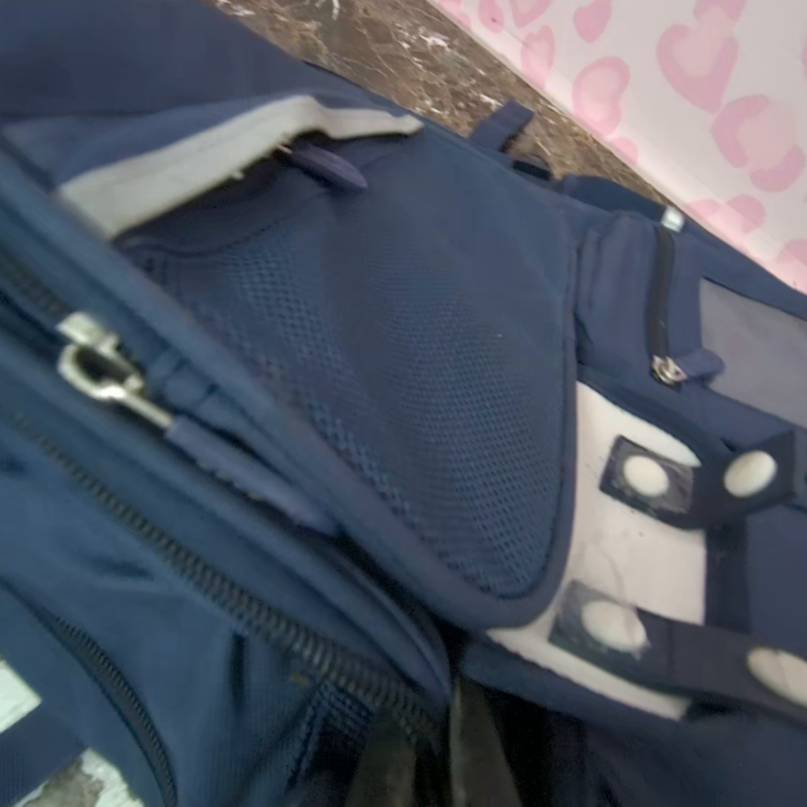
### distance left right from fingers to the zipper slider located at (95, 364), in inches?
left by 1.7 inches

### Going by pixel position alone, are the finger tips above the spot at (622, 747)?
yes

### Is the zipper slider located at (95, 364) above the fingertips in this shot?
yes

